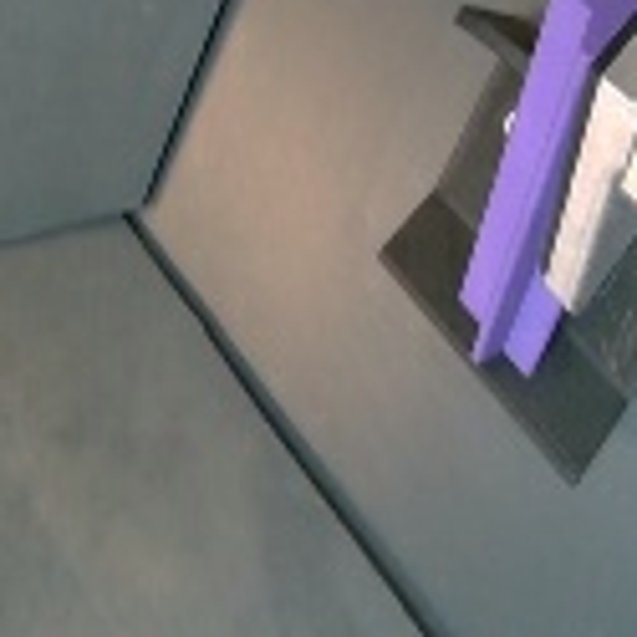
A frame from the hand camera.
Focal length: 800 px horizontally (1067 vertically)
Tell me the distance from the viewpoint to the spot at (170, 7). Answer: 452 mm
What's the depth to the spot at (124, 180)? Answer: 502 mm
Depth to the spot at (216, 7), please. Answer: 453 mm
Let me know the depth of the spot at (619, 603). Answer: 383 mm
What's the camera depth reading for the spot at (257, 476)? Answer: 465 mm
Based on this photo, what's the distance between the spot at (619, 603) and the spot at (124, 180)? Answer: 335 mm
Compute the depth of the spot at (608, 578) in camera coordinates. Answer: 383 mm
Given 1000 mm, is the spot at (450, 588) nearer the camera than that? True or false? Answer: true
